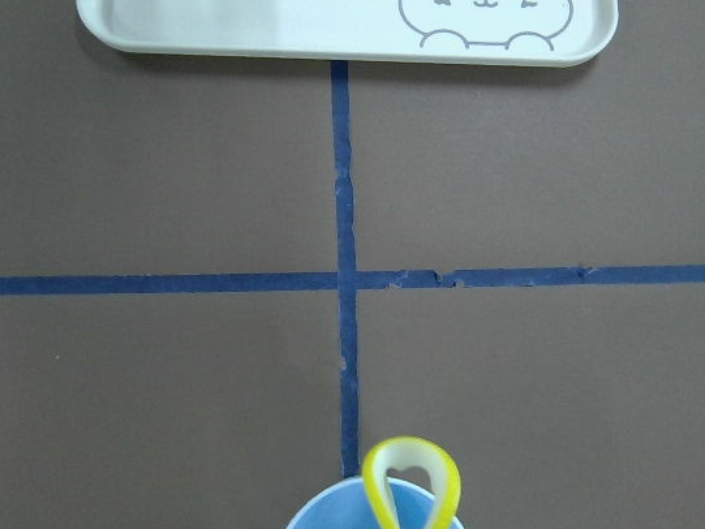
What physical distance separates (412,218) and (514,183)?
61 mm

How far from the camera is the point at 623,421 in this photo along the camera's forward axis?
310 millimetres

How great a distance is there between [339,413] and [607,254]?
16.9cm

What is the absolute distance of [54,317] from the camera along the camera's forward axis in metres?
0.315

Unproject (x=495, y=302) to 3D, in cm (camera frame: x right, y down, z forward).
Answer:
(7.7, 2.1, 32.2)

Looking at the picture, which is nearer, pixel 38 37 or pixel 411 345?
pixel 411 345

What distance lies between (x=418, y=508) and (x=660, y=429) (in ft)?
0.547

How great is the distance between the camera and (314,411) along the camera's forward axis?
1.011 feet

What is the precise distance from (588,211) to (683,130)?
0.252ft

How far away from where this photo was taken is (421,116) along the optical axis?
343mm

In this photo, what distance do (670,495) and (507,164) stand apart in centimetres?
19.3

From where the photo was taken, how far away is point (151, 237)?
325 mm

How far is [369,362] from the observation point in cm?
31.4

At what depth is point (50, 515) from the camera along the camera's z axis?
0.970 ft

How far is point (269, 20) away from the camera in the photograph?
351 mm

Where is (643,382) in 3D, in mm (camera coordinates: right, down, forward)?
(154, 62, 314)

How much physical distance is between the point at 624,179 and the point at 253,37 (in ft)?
0.740

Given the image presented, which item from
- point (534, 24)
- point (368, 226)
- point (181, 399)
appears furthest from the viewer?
point (534, 24)

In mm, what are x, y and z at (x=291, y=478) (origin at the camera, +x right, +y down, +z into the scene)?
(-31, 108, 301)

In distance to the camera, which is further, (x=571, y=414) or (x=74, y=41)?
(x=74, y=41)

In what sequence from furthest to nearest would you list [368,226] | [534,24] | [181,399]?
[534,24]
[368,226]
[181,399]

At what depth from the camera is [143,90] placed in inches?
13.46

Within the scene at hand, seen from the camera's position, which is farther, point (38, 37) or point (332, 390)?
point (38, 37)
